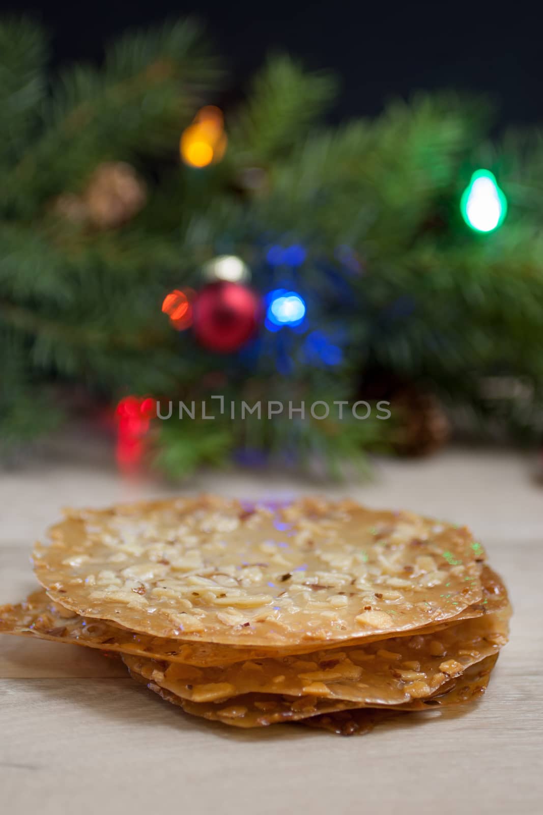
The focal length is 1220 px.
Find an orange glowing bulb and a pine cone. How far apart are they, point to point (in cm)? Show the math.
Orange glowing bulb: pixel (203, 138), depth ≈ 51.8 cm
Pine cone: pixel (419, 422), depth ≈ 50.4 cm
Gap across the image ≈ 15.0 cm
Depth gap = 51.8 - 50.4 = 1.4 cm
Distance = sqrt(gap across the image^2 + depth gap^2) = sqrt(15.0^2 + 1.4^2) = 15.1 cm
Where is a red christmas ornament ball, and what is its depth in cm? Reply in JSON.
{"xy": [225, 316], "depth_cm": 45.2}
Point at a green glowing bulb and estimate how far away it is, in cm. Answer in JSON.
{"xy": [483, 202], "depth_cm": 48.7}
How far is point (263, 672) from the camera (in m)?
0.32
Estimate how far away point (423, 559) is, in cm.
34.9
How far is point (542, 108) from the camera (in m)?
0.62
